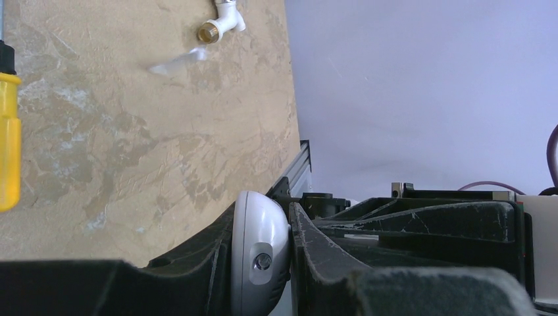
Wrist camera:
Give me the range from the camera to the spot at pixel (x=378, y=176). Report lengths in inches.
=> 30.7 inches
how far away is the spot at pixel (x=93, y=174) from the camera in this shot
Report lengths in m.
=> 0.229 meters
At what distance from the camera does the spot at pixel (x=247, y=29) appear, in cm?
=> 47.2 centimeters
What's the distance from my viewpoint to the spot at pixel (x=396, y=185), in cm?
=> 23.8 centimeters
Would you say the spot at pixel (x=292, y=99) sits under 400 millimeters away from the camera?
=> no
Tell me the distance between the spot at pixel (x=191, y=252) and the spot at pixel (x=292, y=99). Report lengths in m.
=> 0.635 meters
